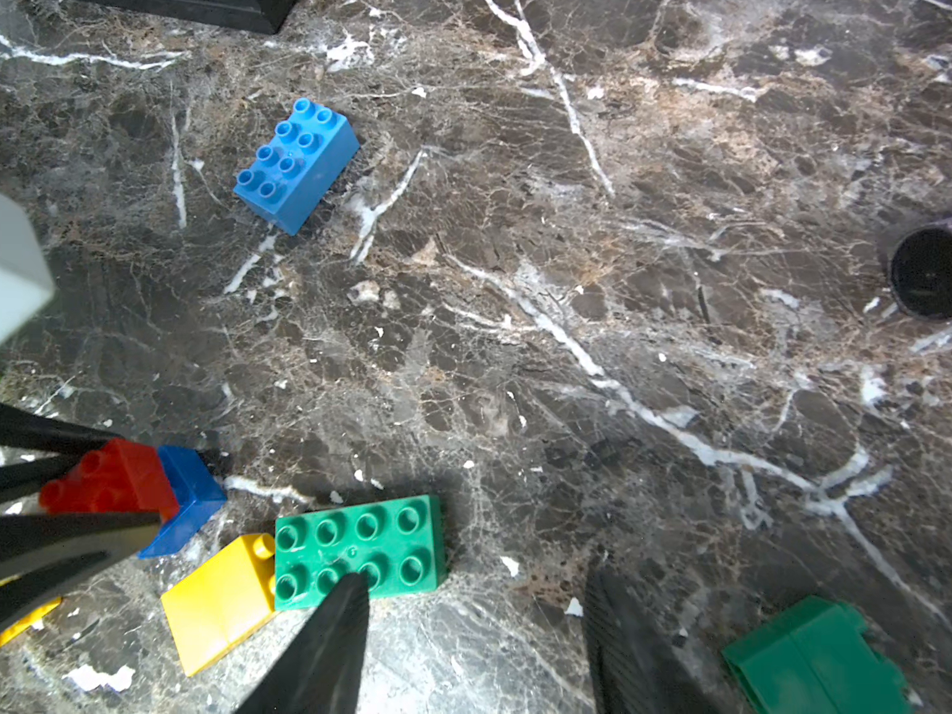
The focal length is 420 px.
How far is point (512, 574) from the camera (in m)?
0.168
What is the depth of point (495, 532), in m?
0.173
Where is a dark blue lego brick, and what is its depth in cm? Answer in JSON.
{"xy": [198, 491], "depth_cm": 18.0}
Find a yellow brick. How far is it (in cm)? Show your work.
Position in the image: (218, 604)
Edges: (200, 567), (250, 634)
Apparent span = √((250 - 200)² + (634 - 567)²) = 84 px
Actual span ≈ 3.3 cm
Distance from the camera = focal length · actual span / apparent span = 420 · 3.3 / 84 = 16.5 cm
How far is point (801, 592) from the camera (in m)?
0.153
